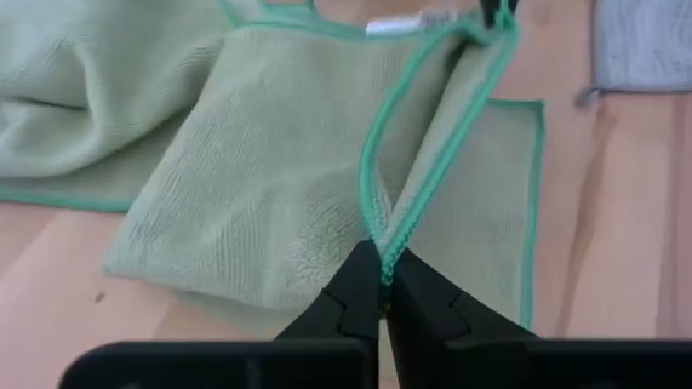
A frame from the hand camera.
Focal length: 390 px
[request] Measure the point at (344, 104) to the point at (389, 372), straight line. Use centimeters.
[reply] approximately 13.4 centimetres
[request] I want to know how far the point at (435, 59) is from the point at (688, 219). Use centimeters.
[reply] approximately 18.0 centimetres
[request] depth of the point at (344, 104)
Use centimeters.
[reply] approximately 20.0 centimetres
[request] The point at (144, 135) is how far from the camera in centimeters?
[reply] approximately 24.0 centimetres
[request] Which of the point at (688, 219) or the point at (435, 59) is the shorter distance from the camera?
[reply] the point at (435, 59)
